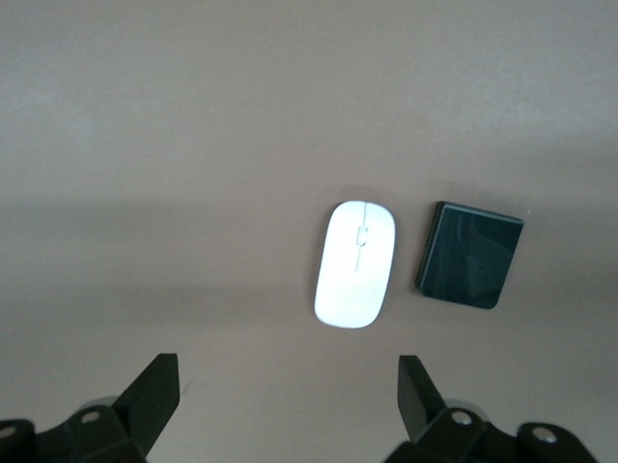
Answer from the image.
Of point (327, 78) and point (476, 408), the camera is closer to point (327, 78).
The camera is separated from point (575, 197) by 32.1 cm.
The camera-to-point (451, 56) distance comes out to 29.7 cm.
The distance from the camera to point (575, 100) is 30.5 cm.
